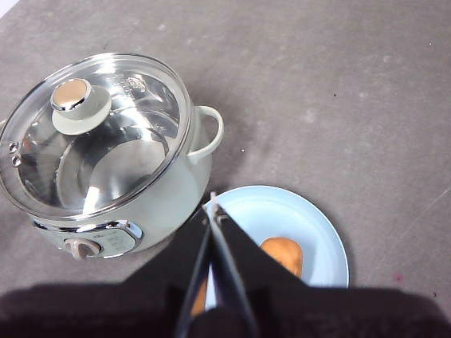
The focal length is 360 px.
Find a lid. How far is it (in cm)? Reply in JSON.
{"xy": [102, 166], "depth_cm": 53.4}
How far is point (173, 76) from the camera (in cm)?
45.1
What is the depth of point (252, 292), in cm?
7.2
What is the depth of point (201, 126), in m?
0.434
